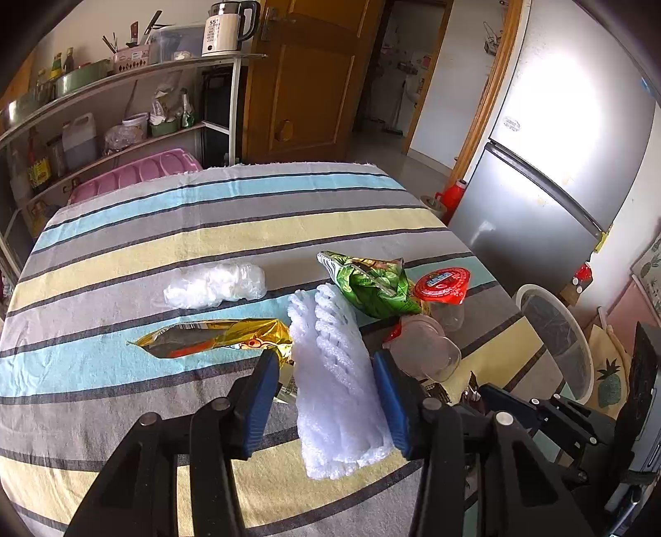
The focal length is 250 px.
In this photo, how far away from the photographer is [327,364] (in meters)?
0.111

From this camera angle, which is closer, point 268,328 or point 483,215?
point 268,328

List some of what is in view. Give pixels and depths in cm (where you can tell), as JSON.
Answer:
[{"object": "striped table", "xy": [124, 248], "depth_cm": 19.7}, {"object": "white foam net", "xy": [335, 371]}]

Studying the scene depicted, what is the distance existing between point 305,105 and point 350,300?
1.332 meters

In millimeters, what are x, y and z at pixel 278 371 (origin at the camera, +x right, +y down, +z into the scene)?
(-22, 36, 107)

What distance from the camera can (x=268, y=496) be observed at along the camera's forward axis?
102 millimetres

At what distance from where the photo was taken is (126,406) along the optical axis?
112 millimetres

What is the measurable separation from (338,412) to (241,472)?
7.7 cm

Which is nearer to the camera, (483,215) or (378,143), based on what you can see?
(483,215)

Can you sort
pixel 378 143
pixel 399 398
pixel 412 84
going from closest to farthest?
pixel 399 398
pixel 378 143
pixel 412 84

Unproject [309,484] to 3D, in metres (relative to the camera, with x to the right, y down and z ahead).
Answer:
(-0.010, 0.109, 0.111)

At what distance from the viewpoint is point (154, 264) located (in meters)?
0.191

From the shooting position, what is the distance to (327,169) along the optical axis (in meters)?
0.372

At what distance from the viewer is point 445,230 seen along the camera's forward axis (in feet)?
1.052

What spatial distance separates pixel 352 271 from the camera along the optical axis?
0.142 metres

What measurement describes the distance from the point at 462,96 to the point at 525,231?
77.39 inches

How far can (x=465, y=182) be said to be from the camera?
3.508ft

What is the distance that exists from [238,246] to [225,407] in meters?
0.178
